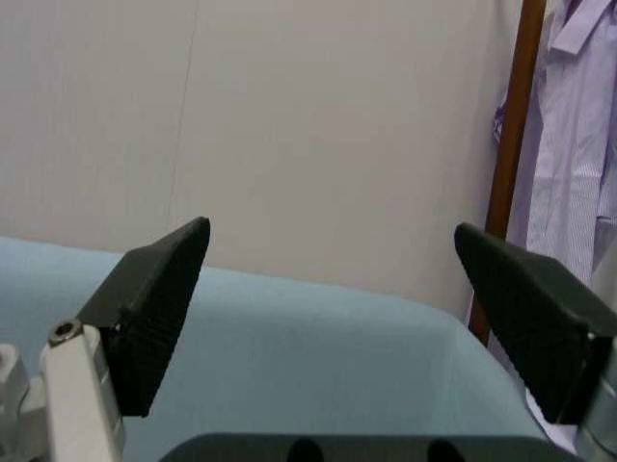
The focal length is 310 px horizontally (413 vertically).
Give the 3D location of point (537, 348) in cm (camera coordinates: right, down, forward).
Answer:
(6.6, 2.5, 8.8)

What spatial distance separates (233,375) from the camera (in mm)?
472

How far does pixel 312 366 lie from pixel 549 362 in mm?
466

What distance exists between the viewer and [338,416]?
0.550 meters

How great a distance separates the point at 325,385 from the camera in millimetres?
536

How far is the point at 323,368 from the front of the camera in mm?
534

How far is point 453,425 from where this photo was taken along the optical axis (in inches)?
24.64

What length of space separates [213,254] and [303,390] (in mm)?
230

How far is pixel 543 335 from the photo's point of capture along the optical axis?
0.086 meters

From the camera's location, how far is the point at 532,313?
0.296 ft

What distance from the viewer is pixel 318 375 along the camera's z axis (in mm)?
529

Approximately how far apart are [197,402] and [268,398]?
10.8cm

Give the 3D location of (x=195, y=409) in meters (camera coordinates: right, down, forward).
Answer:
(-0.160, 0.192, 0.449)

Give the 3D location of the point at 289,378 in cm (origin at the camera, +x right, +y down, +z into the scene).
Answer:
(-2.7, 17.9, 50.8)

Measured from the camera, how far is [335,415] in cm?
54.7
